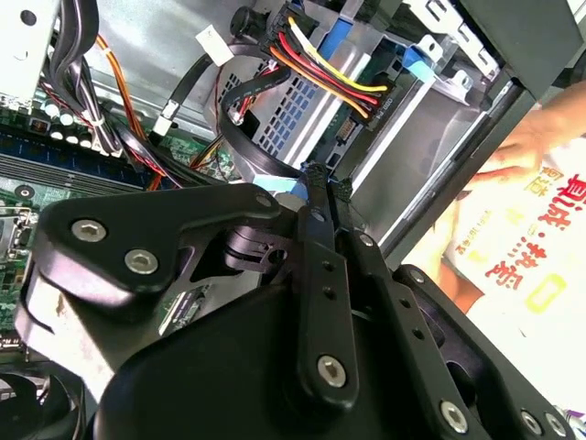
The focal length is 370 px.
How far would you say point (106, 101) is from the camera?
0.261 meters

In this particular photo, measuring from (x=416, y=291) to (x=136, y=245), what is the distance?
0.268 feet

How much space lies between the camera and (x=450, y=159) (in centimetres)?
21.4

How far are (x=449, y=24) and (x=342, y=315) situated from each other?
13.7cm

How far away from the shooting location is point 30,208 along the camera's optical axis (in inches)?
10.74

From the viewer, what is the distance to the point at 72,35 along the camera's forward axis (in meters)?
0.137

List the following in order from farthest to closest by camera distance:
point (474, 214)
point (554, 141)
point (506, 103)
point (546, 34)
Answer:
point (474, 214)
point (554, 141)
point (506, 103)
point (546, 34)

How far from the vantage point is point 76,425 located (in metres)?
0.288

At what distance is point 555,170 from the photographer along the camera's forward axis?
0.629 meters

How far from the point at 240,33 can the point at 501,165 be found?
0.336 m

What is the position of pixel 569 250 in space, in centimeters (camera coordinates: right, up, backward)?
(44.5, -5.2, -57.5)

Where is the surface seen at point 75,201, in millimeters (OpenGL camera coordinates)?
(-45, 4, -75)

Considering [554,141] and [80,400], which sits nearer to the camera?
[80,400]

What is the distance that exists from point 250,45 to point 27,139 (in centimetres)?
15.9

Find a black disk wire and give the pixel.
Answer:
(231, 124)

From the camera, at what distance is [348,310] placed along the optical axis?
8.0 cm

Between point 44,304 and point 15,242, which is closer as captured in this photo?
point 44,304

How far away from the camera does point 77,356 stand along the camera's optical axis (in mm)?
68
